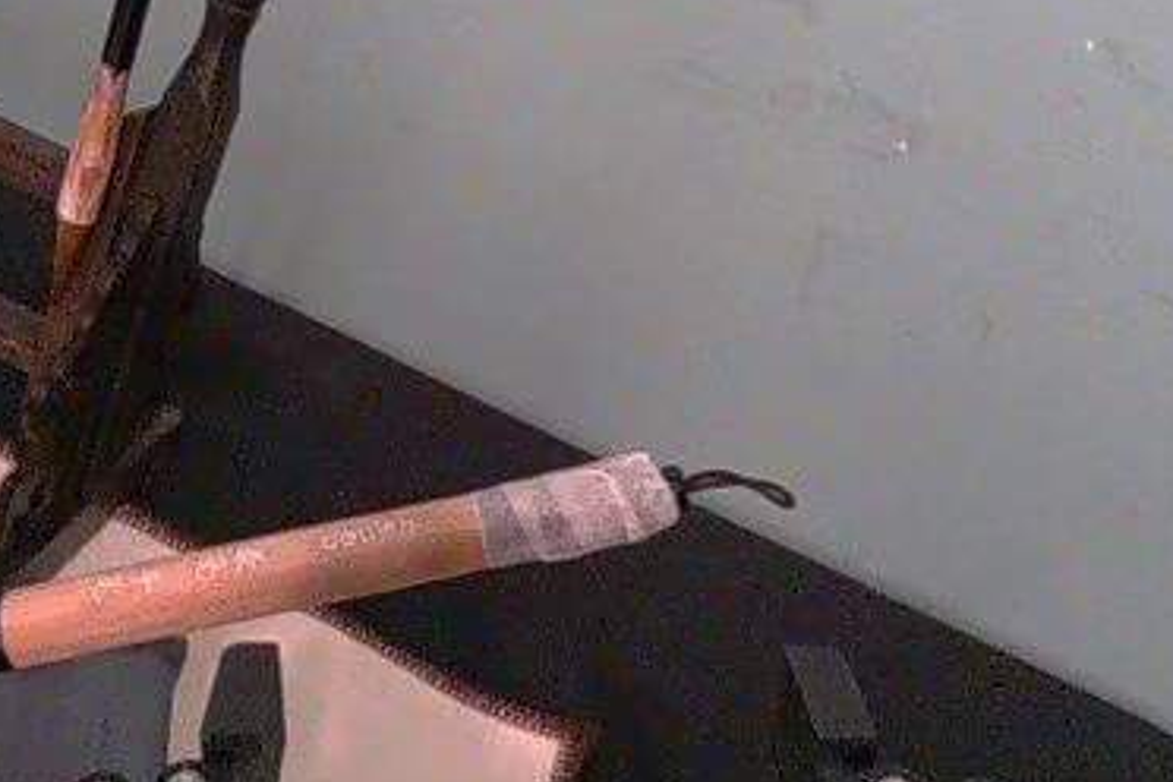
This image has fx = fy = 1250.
Query: What's the end-to-end length of the handle near (569, 512)?
Result: 11.4 cm
Query: What's the minimum gripper opening that fits around the handle near (569, 512)?
Result: 1.3 cm
Query: How far does the handle near (569, 512) lie from the point of view of this shot?
Result: 20.5 cm
